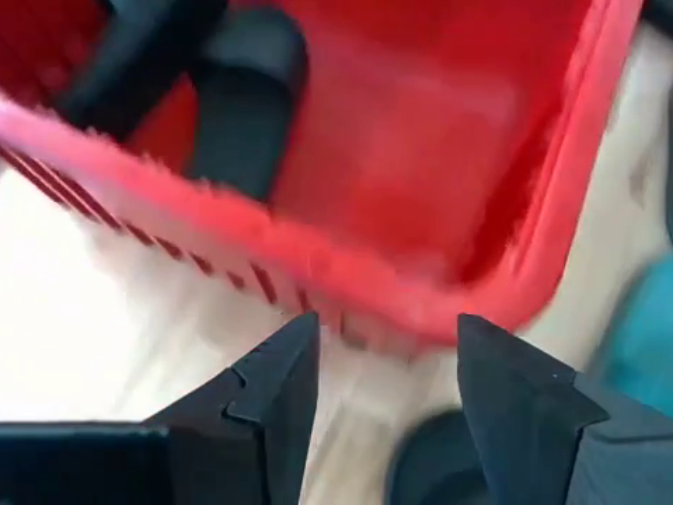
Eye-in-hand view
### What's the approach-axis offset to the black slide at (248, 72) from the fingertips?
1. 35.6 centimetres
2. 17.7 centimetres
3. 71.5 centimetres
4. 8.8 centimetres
1

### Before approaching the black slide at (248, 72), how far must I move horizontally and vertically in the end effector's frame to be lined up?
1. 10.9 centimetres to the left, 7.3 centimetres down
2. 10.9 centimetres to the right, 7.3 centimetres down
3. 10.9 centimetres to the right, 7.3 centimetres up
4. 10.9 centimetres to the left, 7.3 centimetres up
4

